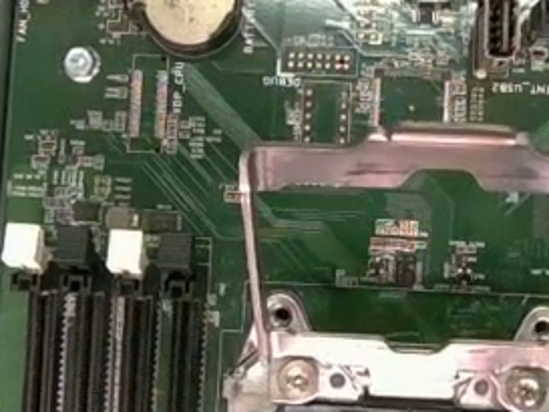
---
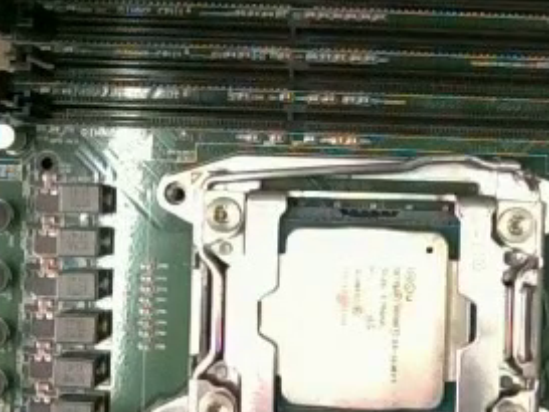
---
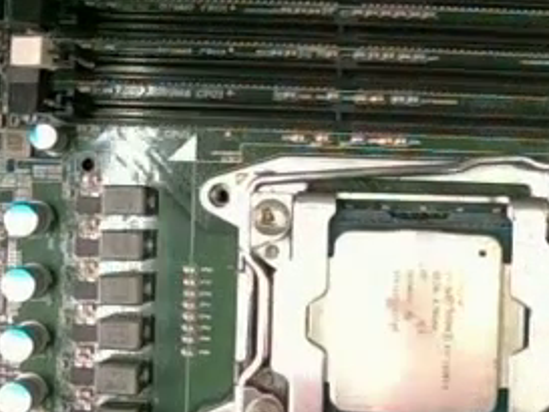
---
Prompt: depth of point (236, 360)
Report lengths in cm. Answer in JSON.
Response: {"result_cm": 18.7}

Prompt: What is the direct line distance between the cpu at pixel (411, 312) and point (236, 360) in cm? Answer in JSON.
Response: {"result_cm": 4.2}

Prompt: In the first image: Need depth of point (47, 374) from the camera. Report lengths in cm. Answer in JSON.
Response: {"result_cm": 17.0}

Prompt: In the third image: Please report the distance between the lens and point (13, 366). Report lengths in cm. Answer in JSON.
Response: {"result_cm": 19.4}

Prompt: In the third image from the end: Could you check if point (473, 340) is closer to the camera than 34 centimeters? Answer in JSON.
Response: {"result": true}

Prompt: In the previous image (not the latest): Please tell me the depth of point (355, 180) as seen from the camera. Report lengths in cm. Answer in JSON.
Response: {"result_cm": 19.1}

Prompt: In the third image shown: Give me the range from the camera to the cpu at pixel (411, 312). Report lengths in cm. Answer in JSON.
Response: {"result_cm": 18.0}

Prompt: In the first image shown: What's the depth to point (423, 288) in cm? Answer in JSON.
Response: {"result_cm": 16.8}

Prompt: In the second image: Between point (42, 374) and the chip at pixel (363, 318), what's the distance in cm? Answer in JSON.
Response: {"result_cm": 7.9}

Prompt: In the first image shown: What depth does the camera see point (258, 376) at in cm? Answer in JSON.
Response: {"result_cm": 16.7}

